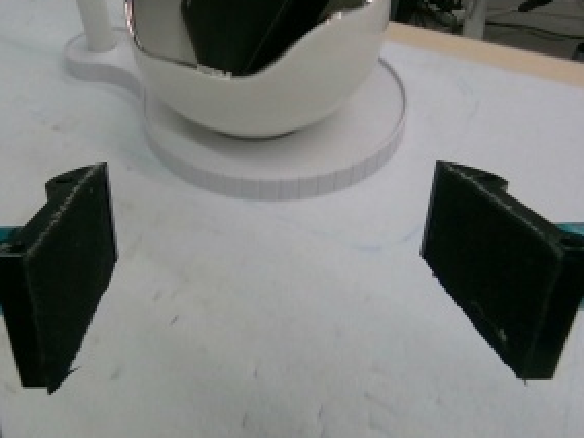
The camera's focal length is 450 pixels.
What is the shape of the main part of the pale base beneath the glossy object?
Round, like a disc
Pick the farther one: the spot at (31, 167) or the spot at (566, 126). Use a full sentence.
Ranking the spot at (31, 167) and the spot at (566, 126) by depth, the farther comes out as the spot at (566, 126).
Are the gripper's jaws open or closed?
Open
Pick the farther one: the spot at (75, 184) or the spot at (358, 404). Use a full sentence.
Checking the spot at (75, 184) against the spot at (358, 404), the farther from the camera turns out to be the spot at (358, 404).
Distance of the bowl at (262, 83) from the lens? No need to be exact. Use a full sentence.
Relative to the camera, the bowl at (262, 83) sits at a depth of 19 centimeters.
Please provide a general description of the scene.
Two black gripper fingers extend into view from the left and right above a white, lightly marked work surface. Beyond them, a glossy white object with a reflective rim and a dark item within it rests on a pale base. Some cables are visible in the background beyond the edge of the surface.
